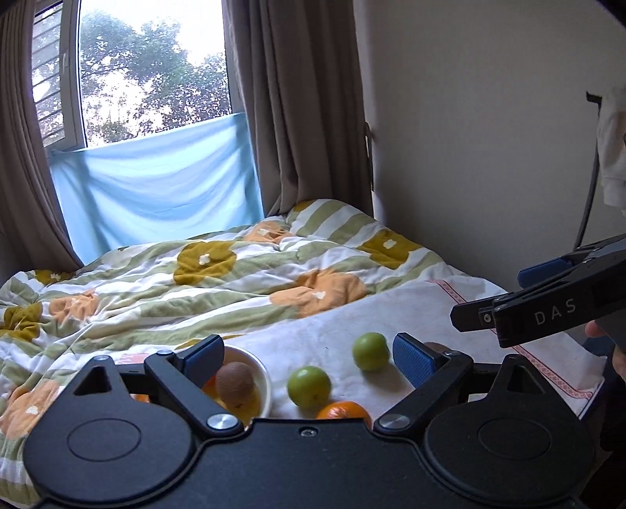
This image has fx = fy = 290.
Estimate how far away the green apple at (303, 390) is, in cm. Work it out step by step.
Real size ≈ 5.3 cm
Opposite edges: (289, 397), (330, 379)
Apparent size = √((330 - 289)² + (397 - 379)²) = 45 px
Distance from the camera = focal length · real size / apparent size = 290 · 5.3 / 45 = 34.2 cm
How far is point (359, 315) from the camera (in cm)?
49.4
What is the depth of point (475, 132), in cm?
81.5
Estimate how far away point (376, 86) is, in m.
1.233
